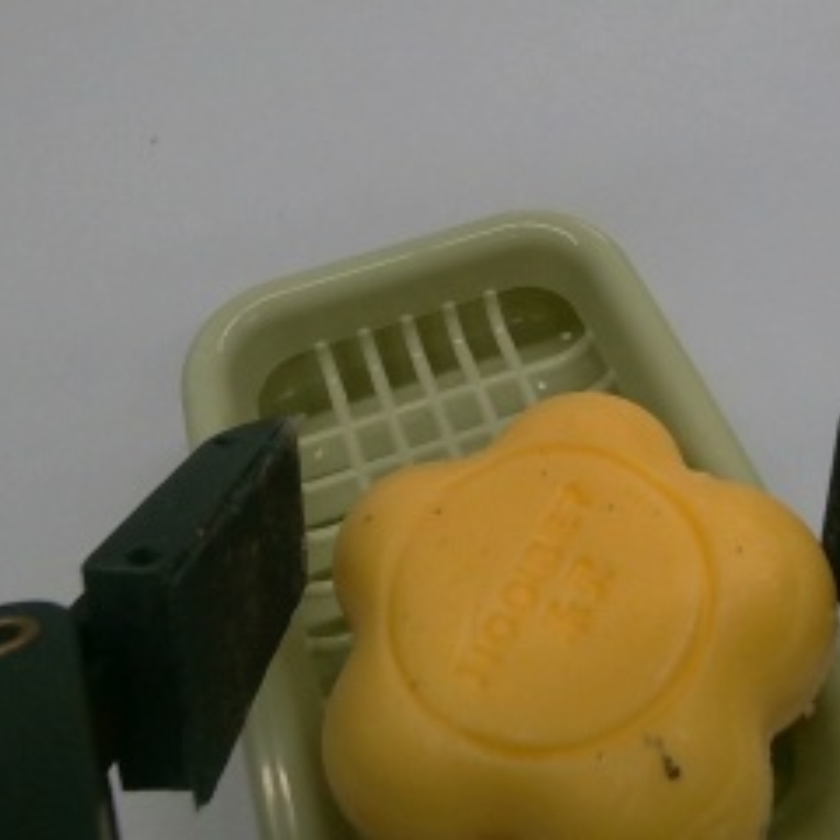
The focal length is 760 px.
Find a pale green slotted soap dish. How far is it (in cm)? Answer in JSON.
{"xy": [407, 341], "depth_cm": 15.1}
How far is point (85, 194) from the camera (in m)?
0.200
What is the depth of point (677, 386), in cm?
12.8
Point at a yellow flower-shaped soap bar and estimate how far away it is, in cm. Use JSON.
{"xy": [589, 603], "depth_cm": 7.1}
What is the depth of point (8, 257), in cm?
19.0
